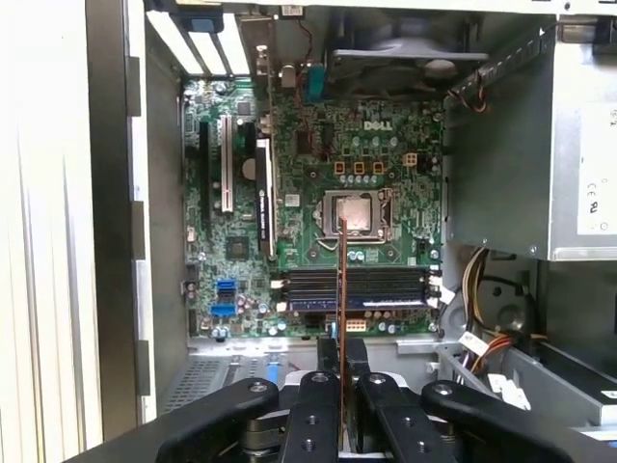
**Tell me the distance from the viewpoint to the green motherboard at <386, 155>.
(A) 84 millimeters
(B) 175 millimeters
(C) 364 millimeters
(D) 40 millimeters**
C

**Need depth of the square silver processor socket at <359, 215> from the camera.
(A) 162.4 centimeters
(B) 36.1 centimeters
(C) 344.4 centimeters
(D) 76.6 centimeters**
B

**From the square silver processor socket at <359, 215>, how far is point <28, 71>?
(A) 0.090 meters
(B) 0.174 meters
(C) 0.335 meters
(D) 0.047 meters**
C

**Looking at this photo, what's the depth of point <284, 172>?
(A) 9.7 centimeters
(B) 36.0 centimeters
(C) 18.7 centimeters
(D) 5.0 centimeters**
B

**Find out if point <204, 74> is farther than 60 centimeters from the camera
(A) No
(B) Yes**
A

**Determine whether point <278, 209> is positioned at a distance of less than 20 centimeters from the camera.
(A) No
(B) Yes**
A

